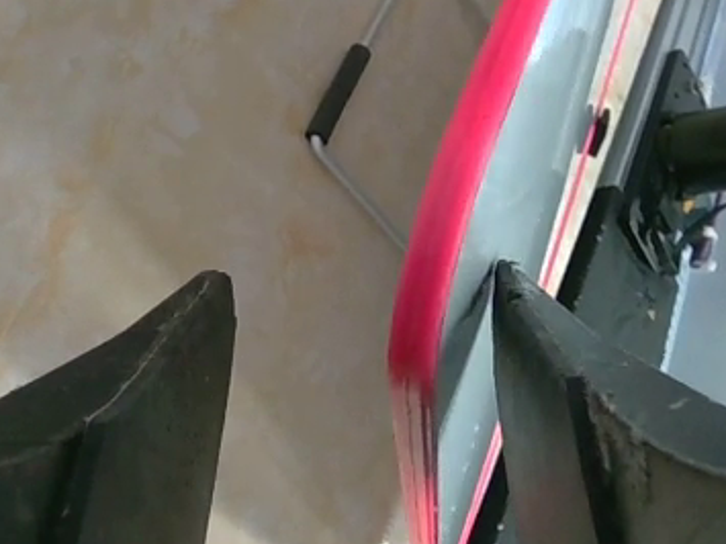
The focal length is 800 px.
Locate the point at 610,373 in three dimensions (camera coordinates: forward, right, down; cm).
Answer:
(9.6, 2.9, 1.2)

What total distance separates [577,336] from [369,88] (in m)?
0.266

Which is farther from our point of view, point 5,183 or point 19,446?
point 5,183

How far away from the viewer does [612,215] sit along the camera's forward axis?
21.02 inches

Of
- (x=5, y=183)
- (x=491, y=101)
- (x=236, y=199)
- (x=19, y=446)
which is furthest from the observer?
(x=236, y=199)

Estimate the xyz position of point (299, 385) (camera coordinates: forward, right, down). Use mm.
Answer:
(319, -25, 44)

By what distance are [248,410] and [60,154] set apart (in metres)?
0.114

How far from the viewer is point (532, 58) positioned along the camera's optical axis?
122 millimetres

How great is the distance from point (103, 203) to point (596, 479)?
20.9 centimetres

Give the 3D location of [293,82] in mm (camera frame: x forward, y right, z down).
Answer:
(322, -29, -78)

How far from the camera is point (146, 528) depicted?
96 mm

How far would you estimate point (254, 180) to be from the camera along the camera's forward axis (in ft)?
0.999

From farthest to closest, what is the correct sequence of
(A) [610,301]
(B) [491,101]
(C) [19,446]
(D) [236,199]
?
1. (A) [610,301]
2. (D) [236,199]
3. (B) [491,101]
4. (C) [19,446]

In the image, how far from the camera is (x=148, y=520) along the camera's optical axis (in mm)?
97

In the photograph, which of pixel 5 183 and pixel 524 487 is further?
pixel 5 183

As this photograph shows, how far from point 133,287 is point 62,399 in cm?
18.1

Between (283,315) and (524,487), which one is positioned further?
(283,315)

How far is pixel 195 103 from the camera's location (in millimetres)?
284

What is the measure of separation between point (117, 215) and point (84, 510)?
19.6 centimetres

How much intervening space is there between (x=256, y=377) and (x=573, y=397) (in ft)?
0.730

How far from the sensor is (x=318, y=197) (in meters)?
0.330

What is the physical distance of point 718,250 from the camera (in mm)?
684

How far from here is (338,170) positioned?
1.107 feet
